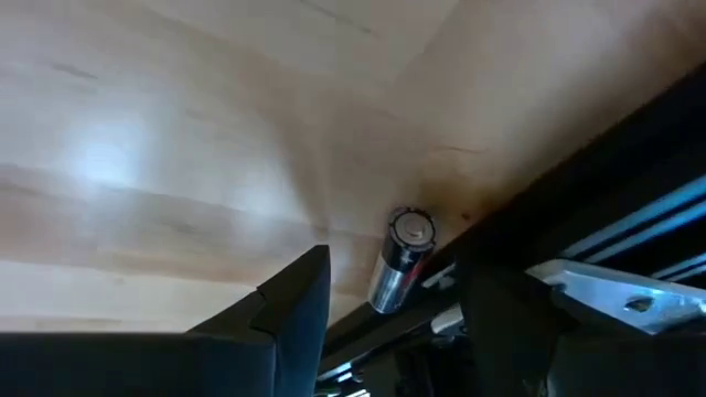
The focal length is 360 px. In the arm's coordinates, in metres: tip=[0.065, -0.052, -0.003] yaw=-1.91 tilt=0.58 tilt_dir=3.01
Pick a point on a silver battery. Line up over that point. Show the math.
Silver battery: at (399, 261)
Going straight down, the gripper lands at: (392, 264)
Error right in the image ~ 0.002 m
Error up in the image ~ 0.004 m
Image right, in the arm's axes = (cos(yaw), sin(yaw)) = (cos(-1.91), sin(-1.91)) = (-0.333, -0.943)
Image up, in the arm's axes = (-sin(yaw), cos(yaw)) = (0.943, -0.333)
Move = error right * image right + error up * image up = 0.002 * (-0.333, -0.943) + 0.004 * (0.943, -0.333) = (0.003, -0.003) m
Target = tip + move = (0.065, -0.052) + (0.003, -0.003) = (0.068, -0.055) m
Distance to move = sqrt(0.003**2 + (-0.003)**2) = 0.004 m
Lined up already (within 0.02 m)? 0.004 < 0.02, so yes
